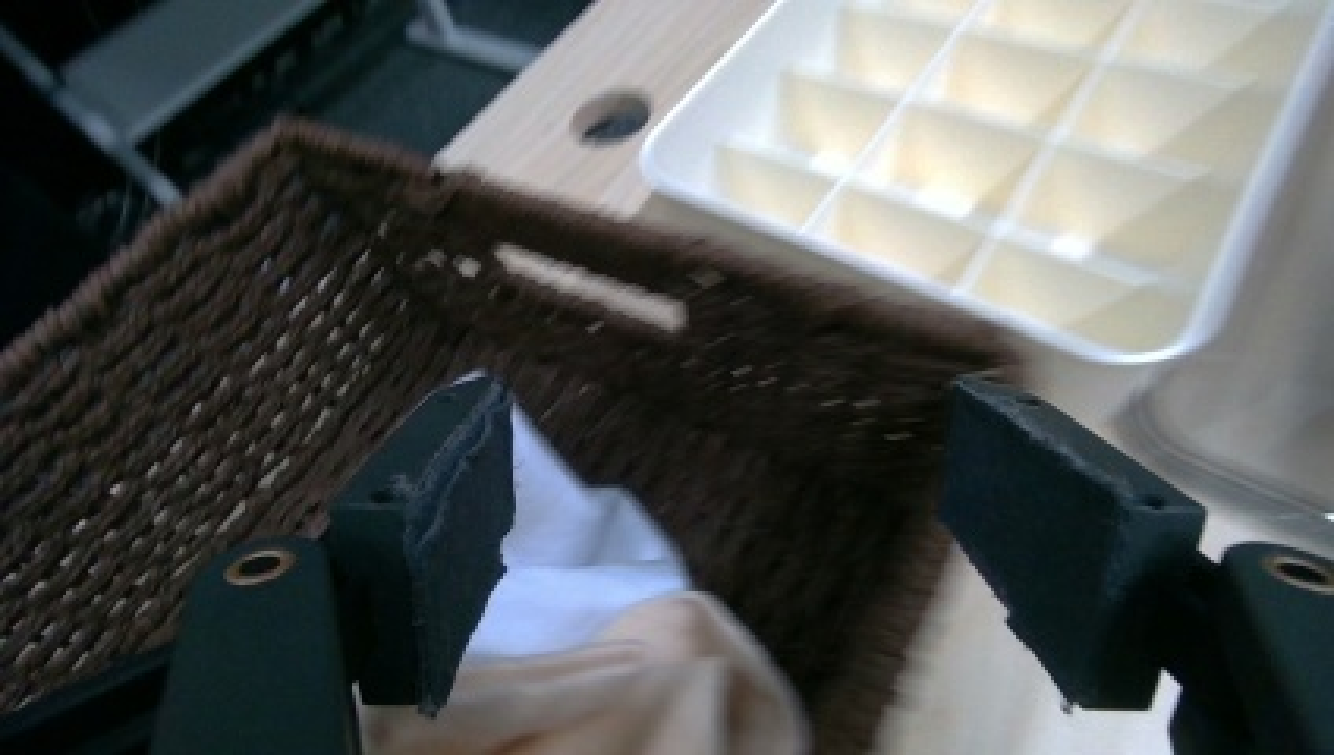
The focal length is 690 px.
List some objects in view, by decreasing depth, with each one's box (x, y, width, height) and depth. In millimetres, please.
1. brown woven basket: [0, 123, 1010, 629], 264 mm
2. white ice cube tray: [642, 0, 692, 362], 261 mm
3. clear plastic container: [1120, 129, 214, 422], 251 mm
4. white cloth: [466, 406, 223, 255], 247 mm

